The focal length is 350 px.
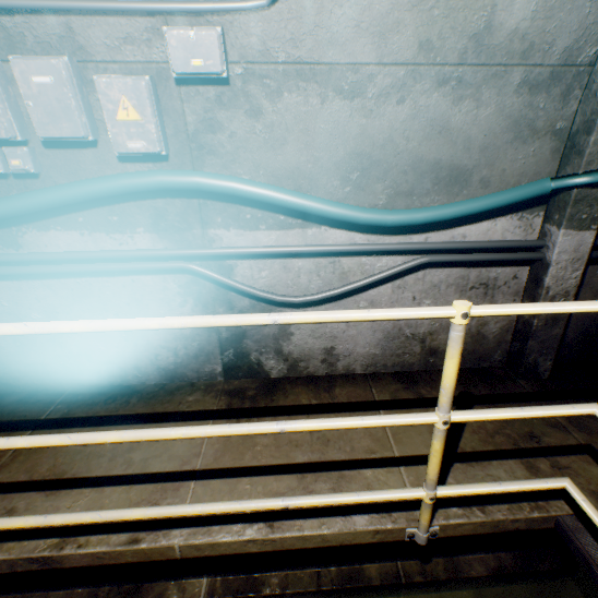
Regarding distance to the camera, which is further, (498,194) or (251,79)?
(498,194)

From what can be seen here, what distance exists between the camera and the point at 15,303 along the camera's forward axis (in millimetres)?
2701

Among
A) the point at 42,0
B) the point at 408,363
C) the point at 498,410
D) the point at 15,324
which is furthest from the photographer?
the point at 408,363

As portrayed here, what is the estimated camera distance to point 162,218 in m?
2.48

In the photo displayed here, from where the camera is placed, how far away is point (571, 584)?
2.15m

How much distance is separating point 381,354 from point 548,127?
199 centimetres

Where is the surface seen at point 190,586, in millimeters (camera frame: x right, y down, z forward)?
(-673, 1801, 2161)

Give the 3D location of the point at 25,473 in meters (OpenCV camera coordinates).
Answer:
(-1.66, 1.07, 2.19)

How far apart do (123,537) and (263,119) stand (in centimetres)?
245

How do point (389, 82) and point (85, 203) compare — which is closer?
point (389, 82)

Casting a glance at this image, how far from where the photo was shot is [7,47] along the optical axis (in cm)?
202

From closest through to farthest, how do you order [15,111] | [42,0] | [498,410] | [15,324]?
[15,324] → [498,410] → [42,0] → [15,111]

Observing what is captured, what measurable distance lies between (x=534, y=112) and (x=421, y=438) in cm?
226

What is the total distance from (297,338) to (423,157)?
163 cm

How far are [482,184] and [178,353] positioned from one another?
2647 mm

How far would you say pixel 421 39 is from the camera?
2010 mm

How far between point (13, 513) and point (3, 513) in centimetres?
5

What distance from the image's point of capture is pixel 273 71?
2.09 m

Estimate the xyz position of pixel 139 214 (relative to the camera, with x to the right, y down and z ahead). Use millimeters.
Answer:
(-1082, -572, 2469)

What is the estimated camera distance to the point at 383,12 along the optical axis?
6.34 feet

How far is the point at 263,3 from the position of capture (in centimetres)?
188

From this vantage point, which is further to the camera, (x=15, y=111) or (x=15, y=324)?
(x=15, y=111)

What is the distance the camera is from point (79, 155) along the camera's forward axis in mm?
2305
